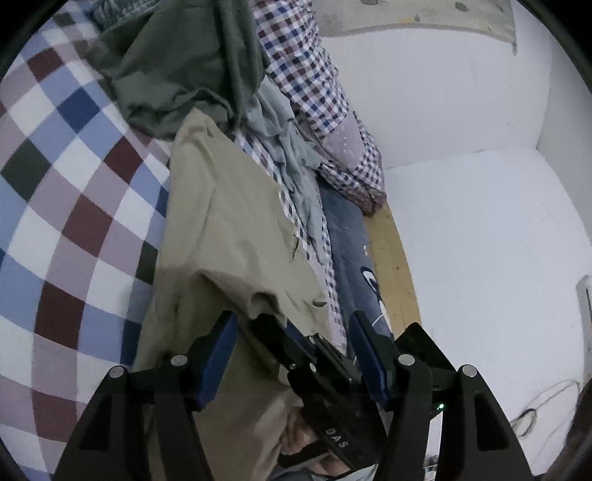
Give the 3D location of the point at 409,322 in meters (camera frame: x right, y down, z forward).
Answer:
(0.615, 0.346, 1.045)

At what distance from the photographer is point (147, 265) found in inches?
4.69

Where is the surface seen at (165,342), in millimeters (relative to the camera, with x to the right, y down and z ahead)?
(-72, 49, 110)

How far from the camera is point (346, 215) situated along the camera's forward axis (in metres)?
1.135

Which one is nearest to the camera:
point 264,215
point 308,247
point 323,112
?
point 264,215

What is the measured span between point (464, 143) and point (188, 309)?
203.8 centimetres

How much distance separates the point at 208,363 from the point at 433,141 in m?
1.861

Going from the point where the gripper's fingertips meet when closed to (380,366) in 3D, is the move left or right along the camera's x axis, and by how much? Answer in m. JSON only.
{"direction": "right", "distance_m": 0.034}

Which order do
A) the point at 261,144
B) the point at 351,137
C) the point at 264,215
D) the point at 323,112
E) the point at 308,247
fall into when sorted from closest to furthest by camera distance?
the point at 264,215 → the point at 261,144 → the point at 308,247 → the point at 323,112 → the point at 351,137

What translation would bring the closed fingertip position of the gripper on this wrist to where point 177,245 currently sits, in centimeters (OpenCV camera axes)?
(-7.5, -4.2, 0.7)

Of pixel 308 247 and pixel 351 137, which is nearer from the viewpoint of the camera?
pixel 308 247

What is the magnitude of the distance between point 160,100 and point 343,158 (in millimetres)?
912

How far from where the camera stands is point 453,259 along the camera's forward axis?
44.33 inches

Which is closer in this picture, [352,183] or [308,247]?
[308,247]

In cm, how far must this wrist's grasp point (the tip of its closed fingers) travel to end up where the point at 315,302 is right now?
37.7

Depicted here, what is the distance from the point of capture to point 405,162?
151.3cm

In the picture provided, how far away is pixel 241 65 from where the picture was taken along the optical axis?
18.1 centimetres

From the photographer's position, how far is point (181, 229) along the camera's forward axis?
14.3 cm

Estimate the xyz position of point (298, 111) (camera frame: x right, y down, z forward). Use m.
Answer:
(0.024, -0.523, 0.711)

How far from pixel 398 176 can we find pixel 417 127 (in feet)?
1.394

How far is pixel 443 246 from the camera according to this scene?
46.55 inches

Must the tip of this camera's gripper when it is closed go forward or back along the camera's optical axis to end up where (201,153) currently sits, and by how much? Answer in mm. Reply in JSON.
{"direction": "forward", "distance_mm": 58}

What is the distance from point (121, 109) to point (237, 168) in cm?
17.0

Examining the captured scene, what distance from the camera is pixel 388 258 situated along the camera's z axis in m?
1.229

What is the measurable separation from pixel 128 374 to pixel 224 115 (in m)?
0.255

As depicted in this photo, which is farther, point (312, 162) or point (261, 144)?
point (312, 162)

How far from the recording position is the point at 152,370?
69mm
